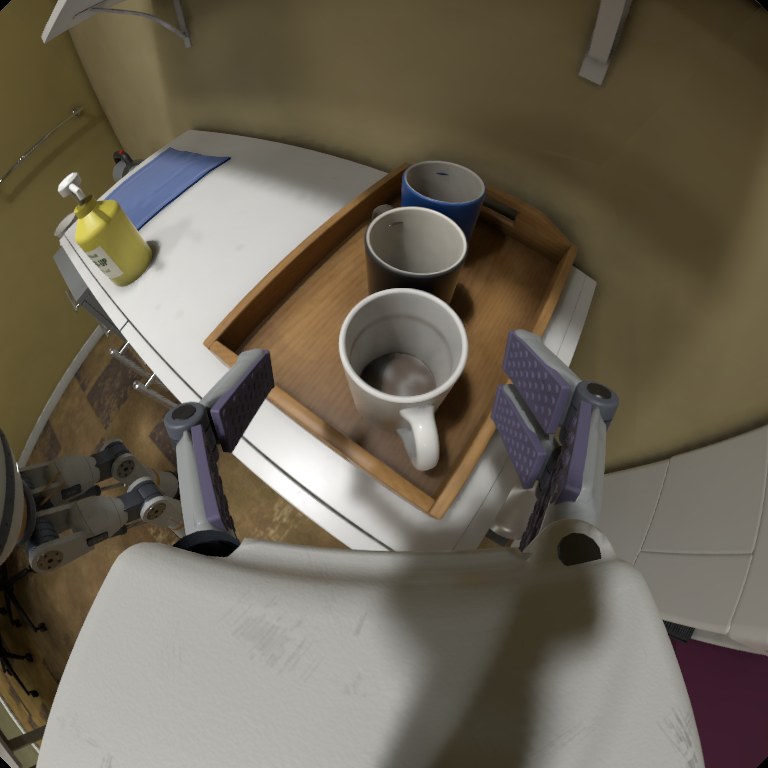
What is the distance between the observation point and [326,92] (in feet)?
1.101

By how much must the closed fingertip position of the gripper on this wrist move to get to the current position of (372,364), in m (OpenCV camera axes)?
(-0.011, -0.016, 0.154)

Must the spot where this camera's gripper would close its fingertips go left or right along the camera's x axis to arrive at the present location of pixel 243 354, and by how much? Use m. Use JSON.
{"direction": "left", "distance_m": 0.060}

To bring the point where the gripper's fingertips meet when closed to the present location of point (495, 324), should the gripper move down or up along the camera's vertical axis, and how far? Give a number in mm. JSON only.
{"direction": "up", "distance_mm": 59}

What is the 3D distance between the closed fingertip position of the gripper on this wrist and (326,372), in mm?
167

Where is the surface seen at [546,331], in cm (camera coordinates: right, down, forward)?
(17.8, -5.8, 32.0)

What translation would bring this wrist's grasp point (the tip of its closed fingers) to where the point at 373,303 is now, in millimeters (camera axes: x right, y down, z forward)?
(-8, -52, 79)

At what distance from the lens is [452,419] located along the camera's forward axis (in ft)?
0.902

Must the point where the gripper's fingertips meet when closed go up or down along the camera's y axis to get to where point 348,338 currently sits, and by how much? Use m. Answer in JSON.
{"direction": "up", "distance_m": 0.028}

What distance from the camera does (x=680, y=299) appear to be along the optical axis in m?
0.280

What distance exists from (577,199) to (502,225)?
0.103 metres

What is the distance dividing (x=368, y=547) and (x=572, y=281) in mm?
382

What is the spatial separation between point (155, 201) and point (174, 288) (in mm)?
257

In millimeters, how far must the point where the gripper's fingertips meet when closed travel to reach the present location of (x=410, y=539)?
176

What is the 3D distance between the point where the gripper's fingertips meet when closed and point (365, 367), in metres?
0.154

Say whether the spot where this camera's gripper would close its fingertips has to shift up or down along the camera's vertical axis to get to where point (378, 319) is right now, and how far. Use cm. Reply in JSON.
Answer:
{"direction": "up", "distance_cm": 4.5}

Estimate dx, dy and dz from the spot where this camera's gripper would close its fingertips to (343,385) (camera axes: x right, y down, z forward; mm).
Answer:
(-37, 3, 154)

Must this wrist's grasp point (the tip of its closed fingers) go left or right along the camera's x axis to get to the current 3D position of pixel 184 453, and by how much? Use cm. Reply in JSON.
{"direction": "left", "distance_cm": 5.6}

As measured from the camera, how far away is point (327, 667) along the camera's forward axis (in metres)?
0.024

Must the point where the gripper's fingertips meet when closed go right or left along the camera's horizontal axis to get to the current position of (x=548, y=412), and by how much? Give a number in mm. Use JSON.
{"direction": "right", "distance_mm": 51}
